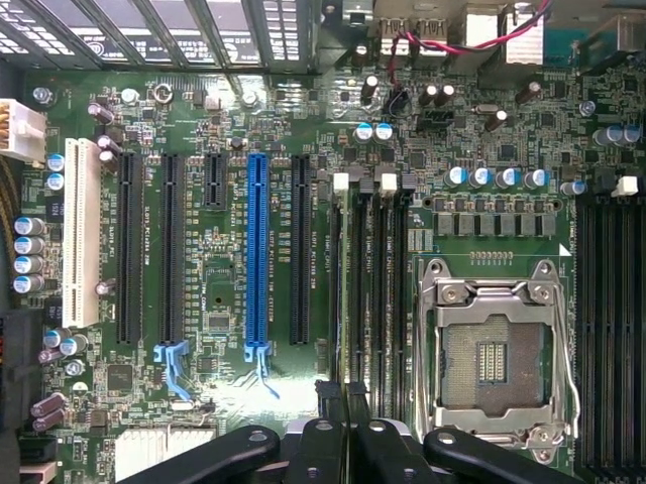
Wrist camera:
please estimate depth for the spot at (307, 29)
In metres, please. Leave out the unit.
0.158

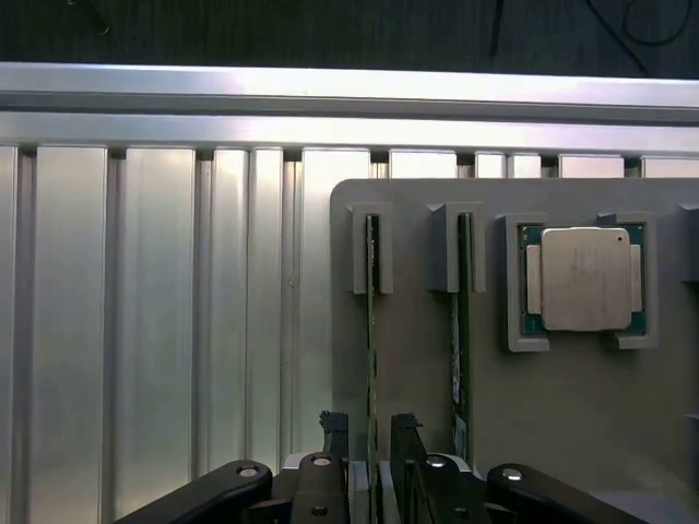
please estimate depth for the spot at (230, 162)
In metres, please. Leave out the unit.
0.195

